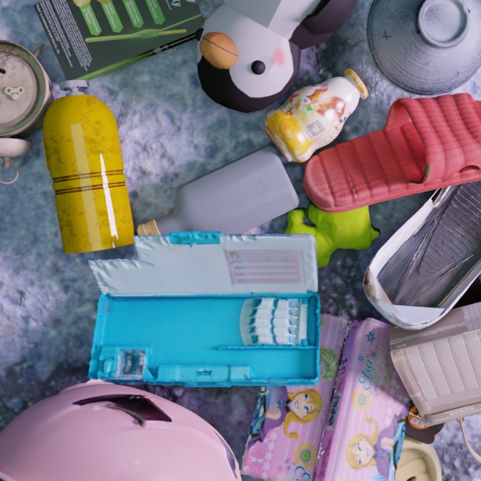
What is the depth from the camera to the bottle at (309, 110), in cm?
66.9
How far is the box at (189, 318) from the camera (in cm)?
65.3
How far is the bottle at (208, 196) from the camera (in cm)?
67.3
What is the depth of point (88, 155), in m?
0.609
